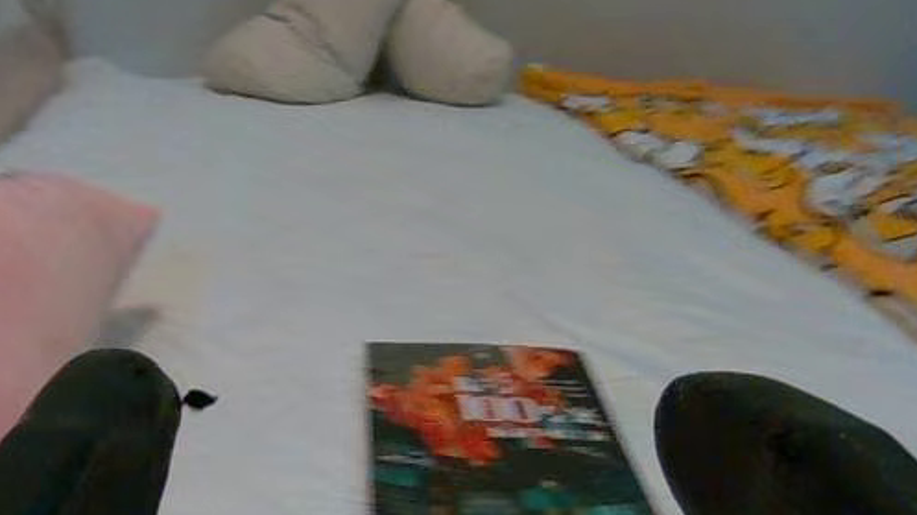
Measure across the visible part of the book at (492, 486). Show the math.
Physical span ≈ 14.1 cm
Opposite edges: (371, 486), (639, 486)
Span in pixels = 639 - 371 = 268 px
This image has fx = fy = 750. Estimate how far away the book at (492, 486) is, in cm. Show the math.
Depth = focal length × physical span / span in pixels = 750 × 14.1 / 268 = 39.5 cm
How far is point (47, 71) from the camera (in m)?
1.079
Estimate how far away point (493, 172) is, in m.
0.892
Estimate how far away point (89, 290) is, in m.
0.364
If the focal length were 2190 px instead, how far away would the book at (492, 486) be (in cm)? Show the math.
Depth = focal length × physical span / span in pixels = 2190 × 14.1 / 268 = 115.2 cm
